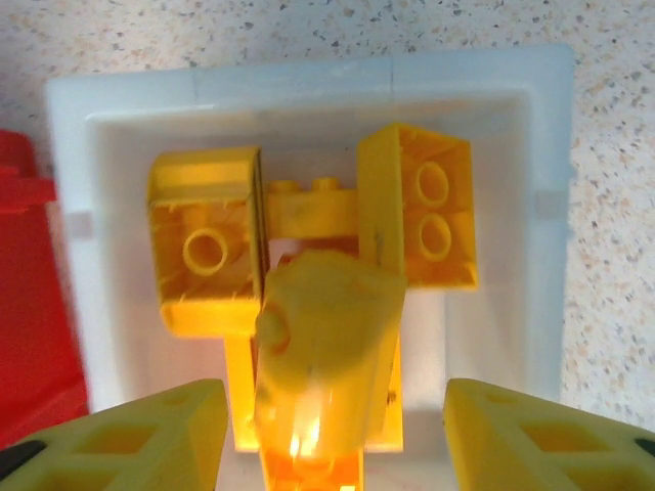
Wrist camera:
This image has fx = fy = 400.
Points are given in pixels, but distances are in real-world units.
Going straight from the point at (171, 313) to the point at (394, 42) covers 133 millimeters.
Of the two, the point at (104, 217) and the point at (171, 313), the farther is the point at (171, 313).
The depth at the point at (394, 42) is 161 millimeters.
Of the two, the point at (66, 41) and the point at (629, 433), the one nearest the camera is the point at (629, 433).
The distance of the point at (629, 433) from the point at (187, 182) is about 116 millimeters.
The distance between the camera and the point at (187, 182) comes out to 117 millimeters.
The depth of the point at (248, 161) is 117 millimeters.
